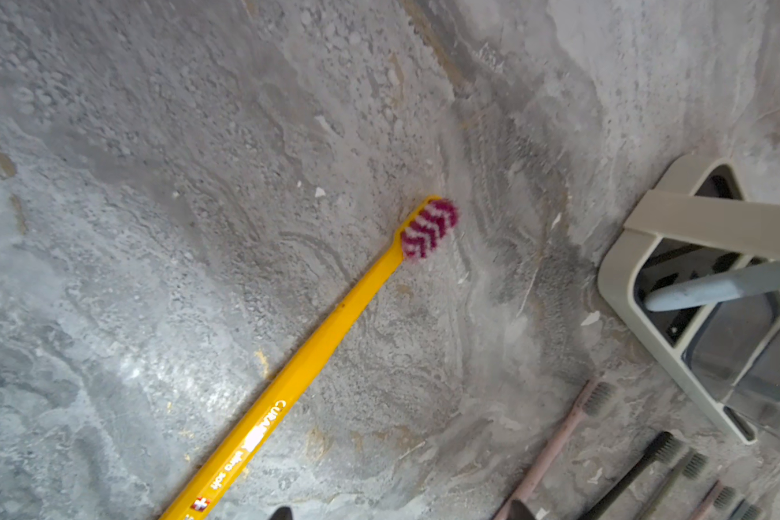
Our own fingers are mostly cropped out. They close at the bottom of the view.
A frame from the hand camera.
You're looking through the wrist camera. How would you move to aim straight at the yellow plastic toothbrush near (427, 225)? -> Right 10 millimetres and up 47 millimetres
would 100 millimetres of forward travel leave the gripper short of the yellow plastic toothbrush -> Nope
